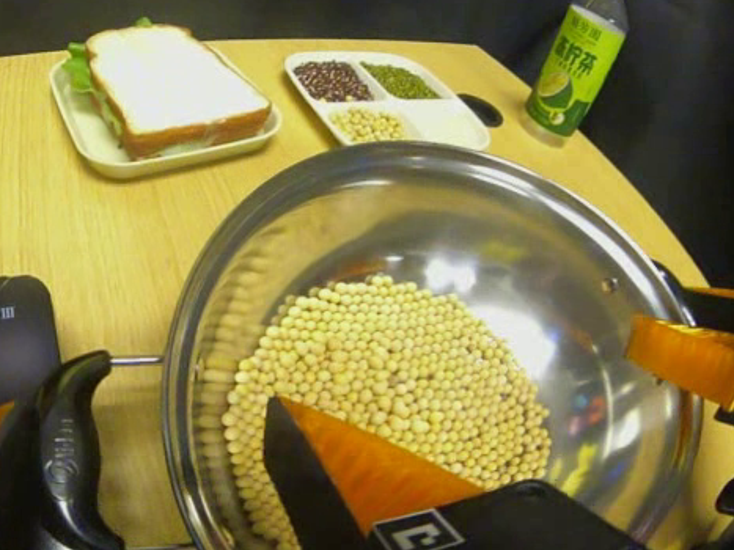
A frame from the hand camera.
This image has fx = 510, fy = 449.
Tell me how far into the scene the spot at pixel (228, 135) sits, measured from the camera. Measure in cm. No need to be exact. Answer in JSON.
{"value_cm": 31}

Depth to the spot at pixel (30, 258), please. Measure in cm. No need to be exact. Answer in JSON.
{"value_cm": 22}

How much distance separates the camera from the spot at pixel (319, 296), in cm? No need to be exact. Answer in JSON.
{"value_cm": 24}

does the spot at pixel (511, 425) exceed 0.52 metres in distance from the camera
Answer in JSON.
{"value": false}

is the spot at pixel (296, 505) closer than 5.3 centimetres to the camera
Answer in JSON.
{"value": false}

